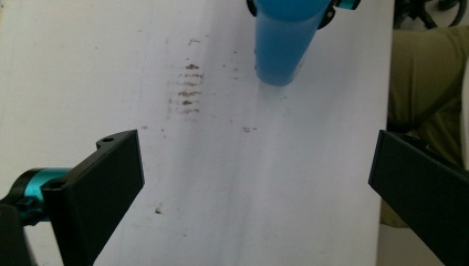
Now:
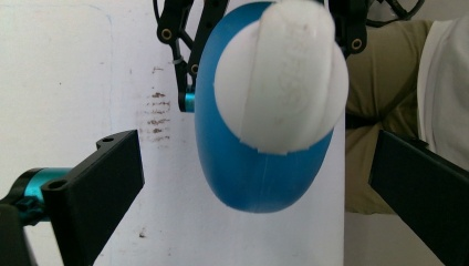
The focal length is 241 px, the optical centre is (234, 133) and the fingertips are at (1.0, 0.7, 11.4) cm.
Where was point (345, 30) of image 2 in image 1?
out of view
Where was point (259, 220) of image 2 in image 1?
[282, 209]
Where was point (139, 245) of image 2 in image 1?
[154, 221]
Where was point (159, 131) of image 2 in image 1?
[189, 103]
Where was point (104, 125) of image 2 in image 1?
[134, 92]
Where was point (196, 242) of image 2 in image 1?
[214, 225]
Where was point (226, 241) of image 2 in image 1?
[246, 227]
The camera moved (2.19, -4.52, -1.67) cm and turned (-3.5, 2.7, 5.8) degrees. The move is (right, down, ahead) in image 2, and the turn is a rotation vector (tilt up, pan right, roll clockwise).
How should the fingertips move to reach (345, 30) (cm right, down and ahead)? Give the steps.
In image 1: out of view, so can't triangulate
Estimated depth ≈ 12.7 cm
Right of the camera = (x − centre x) × depth / focal length = (345 − 234) × 12.7 / 241 = 5.8 cm
Down from the camera = (y − centre y) × depth / focal length = (30 − 133) × 12.7 / 241 = -5.4 cm
Offset = (right, down, depth) − fingertips = (5.8, -5.4, 12.7) − (1.0, 0.7, 11.4) = (4.8, -6.1, 1.3) cm
Would the fingertips close on that exact spot? no
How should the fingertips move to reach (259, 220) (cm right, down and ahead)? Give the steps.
In image 1: (282, 209)
Lens distortion: small
With the camera's turn undone = (282, 209) rotated by (3.5, -2.7, -5.8) degrees = (276, 188)
Shift in y = 188 − 220 = -32 px
Pixels from centre = 188 − 133 = 55 px
Depth = (focal length × move down − pixels from centre × move ahead) / shift = (241 × (-4.52) − 55 × (-1.67)) / (-32) = (-1089.32 − (-91.85)) / (-32) = -997.47 / (-32) = 31.2 cm
Right of the camera = (x − centre x) × depth / focal length = (259 − 234) × 31.2 / 241 = 3.2 cm
Down from the camera = (y − centre y) × depth / focal length = (220 − 133) × 31.2 / 241 = 11.3 cm
Offset = (right, down, depth) − fingertips = (3.2, 11.3, 31.2) − (1.0, 0.7, 11.4) = (2.2, 10.6, 19.8) cm
Would the fingertips close on that exact spot? no
